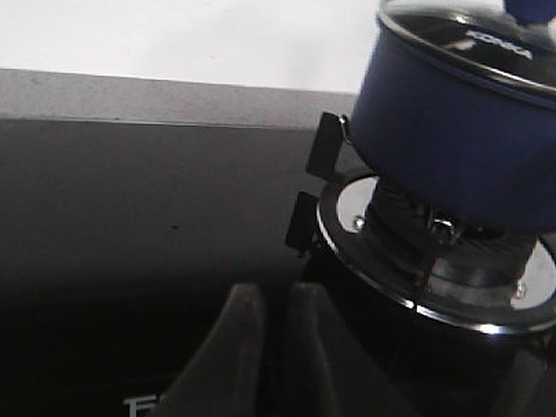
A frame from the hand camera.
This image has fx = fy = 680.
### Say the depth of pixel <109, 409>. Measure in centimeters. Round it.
31

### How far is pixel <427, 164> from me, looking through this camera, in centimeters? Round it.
36

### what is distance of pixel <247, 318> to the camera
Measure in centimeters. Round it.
10

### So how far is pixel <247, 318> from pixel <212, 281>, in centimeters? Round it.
29

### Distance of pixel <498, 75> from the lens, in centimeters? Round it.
33

